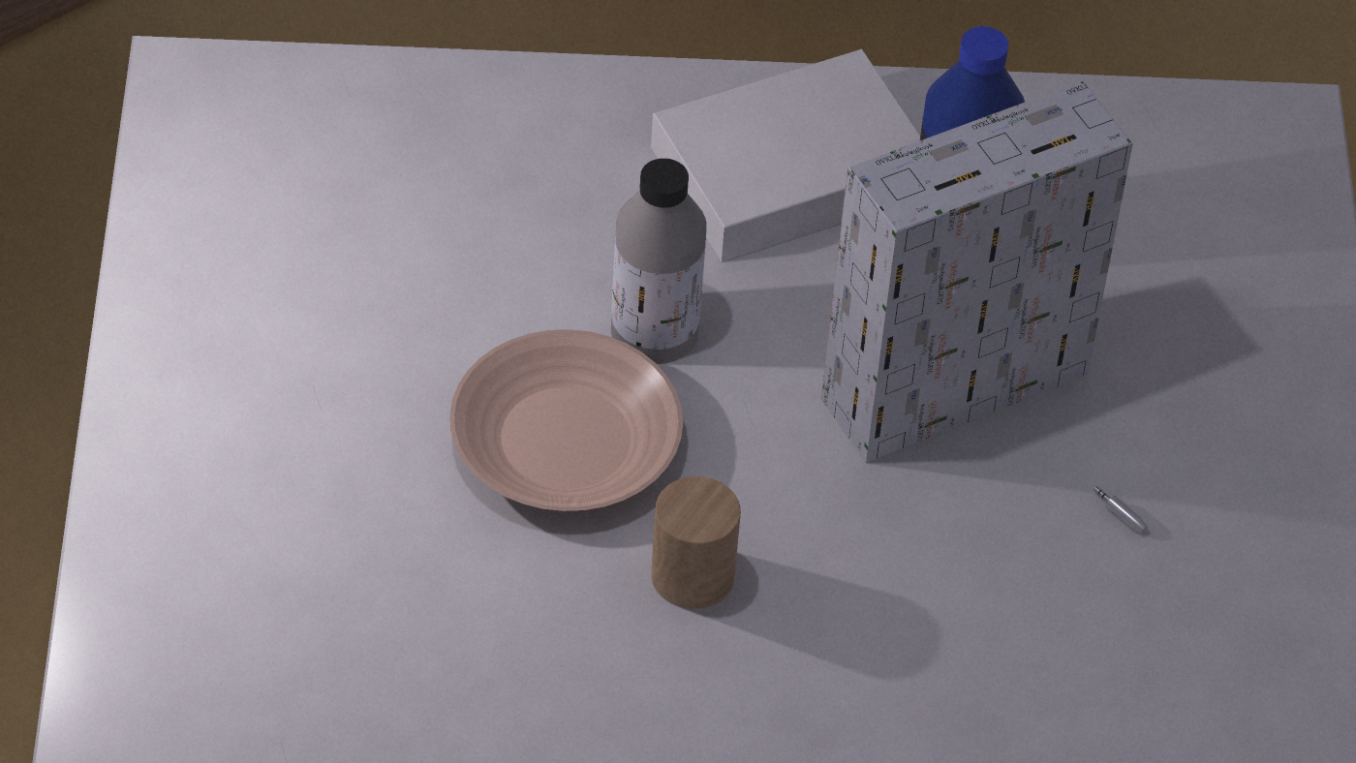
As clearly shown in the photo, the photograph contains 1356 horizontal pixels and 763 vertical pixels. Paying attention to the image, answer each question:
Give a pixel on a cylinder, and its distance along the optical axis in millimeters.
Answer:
[695, 542], 2418 millimeters

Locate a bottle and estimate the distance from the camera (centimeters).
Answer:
(659, 265), 251.8 centimeters

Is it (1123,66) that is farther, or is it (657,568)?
(1123,66)

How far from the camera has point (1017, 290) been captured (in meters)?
2.489

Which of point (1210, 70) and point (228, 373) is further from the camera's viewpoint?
point (1210, 70)

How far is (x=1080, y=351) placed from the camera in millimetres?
2577

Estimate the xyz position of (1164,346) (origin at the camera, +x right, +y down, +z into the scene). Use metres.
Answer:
(0.318, -0.023, 2.622)

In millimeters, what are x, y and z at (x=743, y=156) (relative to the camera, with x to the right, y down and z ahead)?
(43, -149, 2664)

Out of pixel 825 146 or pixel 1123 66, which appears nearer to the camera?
pixel 825 146

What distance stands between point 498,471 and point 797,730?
260 mm

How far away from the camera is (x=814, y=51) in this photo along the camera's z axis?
376.1 cm

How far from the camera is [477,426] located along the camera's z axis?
8.323ft

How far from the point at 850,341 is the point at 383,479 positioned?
12.05 inches

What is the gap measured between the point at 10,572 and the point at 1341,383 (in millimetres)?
1235

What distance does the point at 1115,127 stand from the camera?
8.003 feet

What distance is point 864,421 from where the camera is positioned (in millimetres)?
2526

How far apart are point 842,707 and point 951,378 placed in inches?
9.17

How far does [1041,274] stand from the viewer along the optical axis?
2.488 metres

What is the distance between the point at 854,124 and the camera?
105.78 inches
